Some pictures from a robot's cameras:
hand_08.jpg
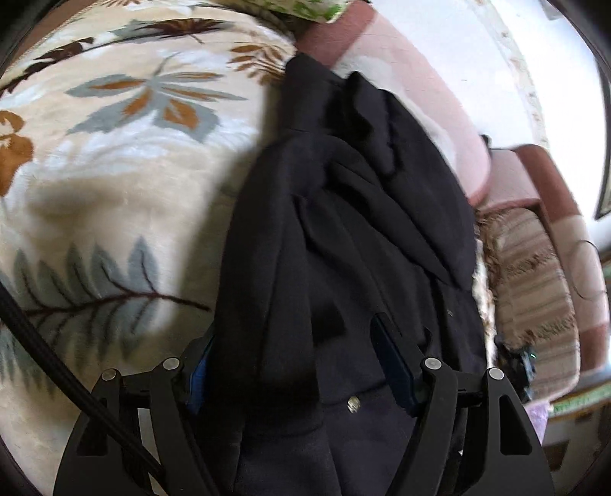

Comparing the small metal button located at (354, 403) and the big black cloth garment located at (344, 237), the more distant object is the big black cloth garment.
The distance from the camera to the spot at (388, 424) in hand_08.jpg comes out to 116 millimeters.
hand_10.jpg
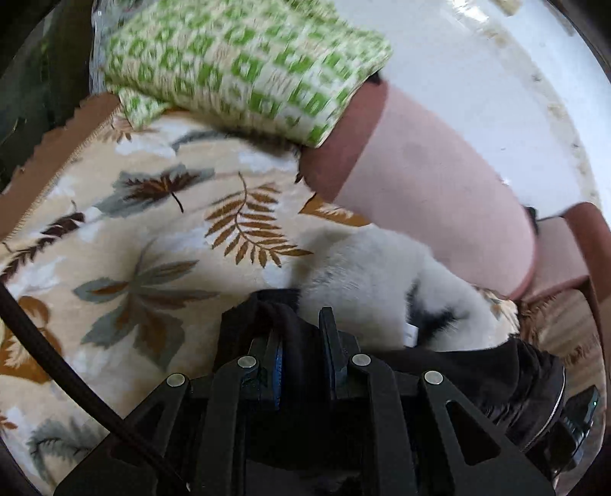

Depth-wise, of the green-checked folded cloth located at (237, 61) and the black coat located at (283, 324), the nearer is the black coat.
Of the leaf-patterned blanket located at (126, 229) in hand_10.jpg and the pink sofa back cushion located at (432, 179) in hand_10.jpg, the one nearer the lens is the leaf-patterned blanket.
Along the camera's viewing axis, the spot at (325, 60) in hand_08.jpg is 350 millimeters out.
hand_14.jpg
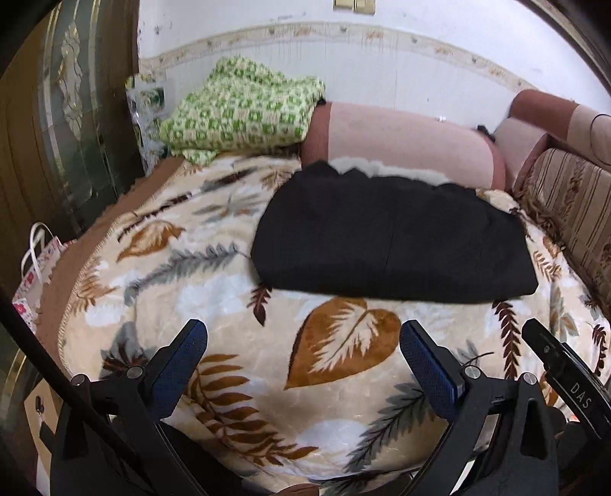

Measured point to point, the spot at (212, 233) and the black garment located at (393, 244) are 287 millimeters apart.
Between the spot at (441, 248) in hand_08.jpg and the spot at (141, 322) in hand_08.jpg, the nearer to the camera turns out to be the spot at (141, 322) in hand_08.jpg.
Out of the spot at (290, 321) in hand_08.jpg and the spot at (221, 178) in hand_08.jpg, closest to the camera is the spot at (290, 321) in hand_08.jpg.
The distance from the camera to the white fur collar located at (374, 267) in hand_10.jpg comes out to 258 millimeters.
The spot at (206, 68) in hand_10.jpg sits 229 millimeters from the camera.
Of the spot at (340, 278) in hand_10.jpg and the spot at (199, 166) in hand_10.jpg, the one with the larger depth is the spot at (199, 166) in hand_10.jpg.
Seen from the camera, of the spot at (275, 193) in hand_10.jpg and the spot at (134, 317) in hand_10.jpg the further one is the spot at (275, 193) in hand_10.jpg.
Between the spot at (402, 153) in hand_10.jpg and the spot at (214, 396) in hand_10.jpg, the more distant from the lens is the spot at (402, 153) in hand_10.jpg.
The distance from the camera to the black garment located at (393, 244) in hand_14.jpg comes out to 273 millimeters.
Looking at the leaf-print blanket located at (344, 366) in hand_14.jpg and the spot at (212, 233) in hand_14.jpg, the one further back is the spot at (212, 233) in hand_14.jpg.
